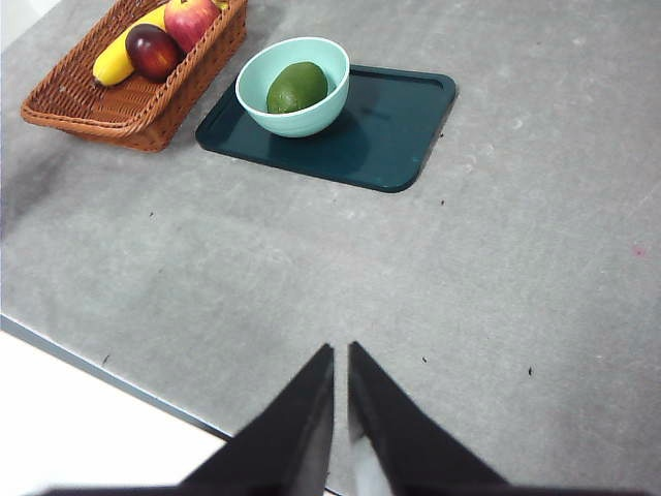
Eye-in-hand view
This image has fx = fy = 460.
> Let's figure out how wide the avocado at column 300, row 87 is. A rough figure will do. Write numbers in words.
sixty-one millimetres
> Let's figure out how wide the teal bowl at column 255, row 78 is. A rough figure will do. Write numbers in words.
one hundred fourteen millimetres
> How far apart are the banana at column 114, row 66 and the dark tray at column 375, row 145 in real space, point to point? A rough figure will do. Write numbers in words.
three hundred fifty-two millimetres
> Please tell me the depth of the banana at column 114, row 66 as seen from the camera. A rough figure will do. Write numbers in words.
five hundred seventy-nine millimetres
